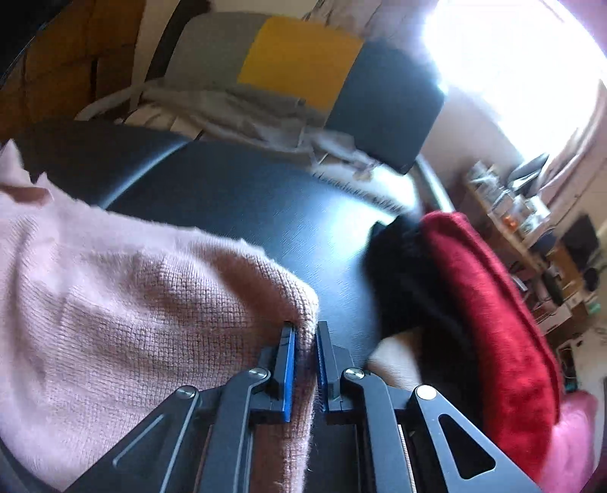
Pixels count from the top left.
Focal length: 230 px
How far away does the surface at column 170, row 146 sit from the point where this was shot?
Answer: 31.2cm.
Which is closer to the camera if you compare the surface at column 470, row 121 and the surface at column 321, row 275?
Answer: The surface at column 321, row 275.
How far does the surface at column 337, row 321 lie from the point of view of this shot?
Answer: 22.1cm.
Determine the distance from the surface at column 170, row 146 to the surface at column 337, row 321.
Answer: 37.6cm.
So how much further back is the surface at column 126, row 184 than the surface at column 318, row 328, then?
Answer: 12.0cm.
